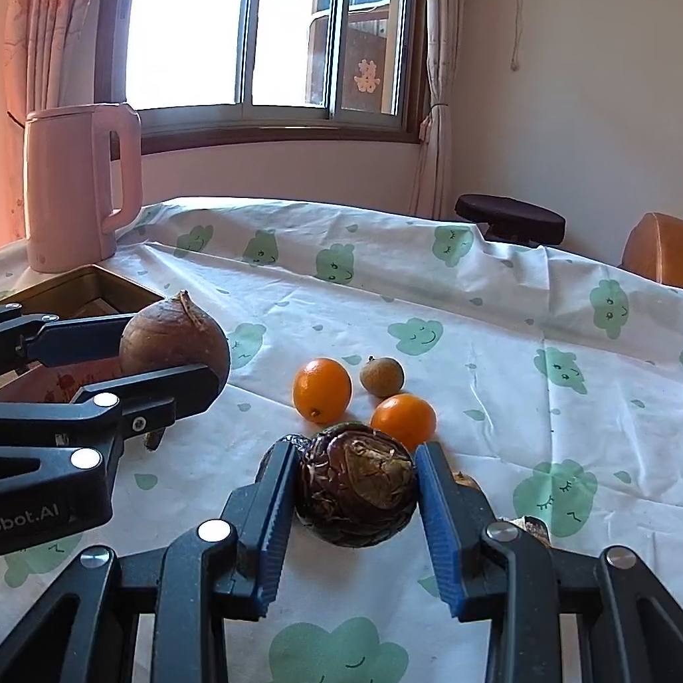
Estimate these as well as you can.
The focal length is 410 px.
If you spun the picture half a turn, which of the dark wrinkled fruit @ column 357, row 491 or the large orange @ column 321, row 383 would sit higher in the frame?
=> The dark wrinkled fruit.
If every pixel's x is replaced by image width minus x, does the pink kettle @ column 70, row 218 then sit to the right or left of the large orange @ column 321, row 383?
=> Right.
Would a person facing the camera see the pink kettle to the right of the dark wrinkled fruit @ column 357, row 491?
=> Yes.
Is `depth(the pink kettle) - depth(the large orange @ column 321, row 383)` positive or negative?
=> Positive.
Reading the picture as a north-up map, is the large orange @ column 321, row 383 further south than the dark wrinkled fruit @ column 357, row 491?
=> No.
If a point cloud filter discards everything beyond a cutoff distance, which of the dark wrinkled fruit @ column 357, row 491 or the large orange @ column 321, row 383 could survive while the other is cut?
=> The dark wrinkled fruit.
